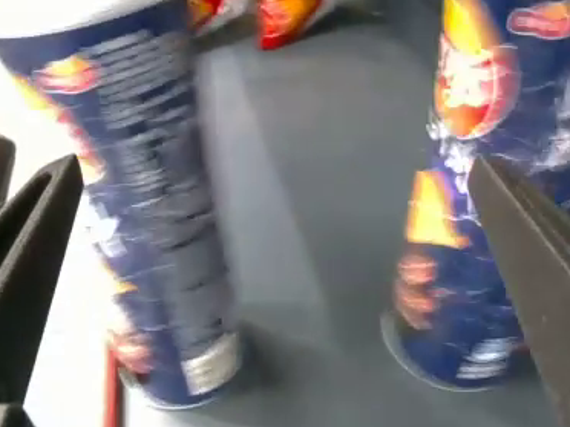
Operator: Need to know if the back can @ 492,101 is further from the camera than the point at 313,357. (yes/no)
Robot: no
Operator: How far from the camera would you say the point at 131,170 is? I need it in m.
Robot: 0.145
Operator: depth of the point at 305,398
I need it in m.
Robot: 0.270
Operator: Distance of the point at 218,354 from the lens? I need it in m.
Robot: 0.232
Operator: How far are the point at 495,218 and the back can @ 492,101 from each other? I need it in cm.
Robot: 5.9
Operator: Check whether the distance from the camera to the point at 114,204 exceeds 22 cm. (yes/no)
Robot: no
